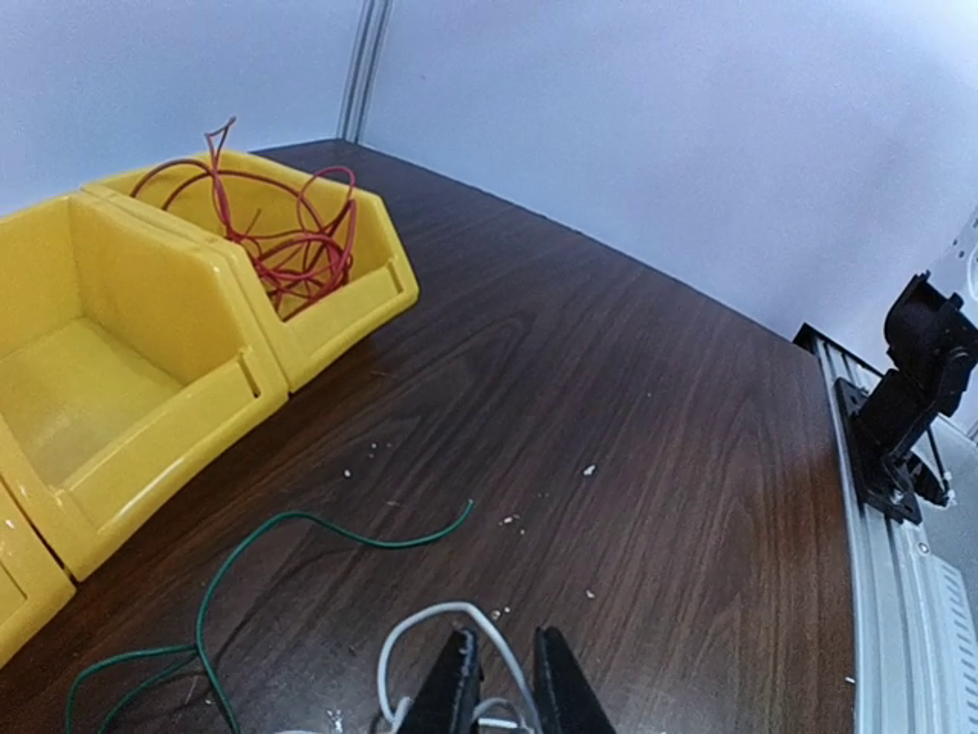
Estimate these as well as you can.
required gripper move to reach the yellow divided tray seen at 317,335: 8.9 centimetres to the left; 1.2 centimetres up; 15.4 centimetres forward
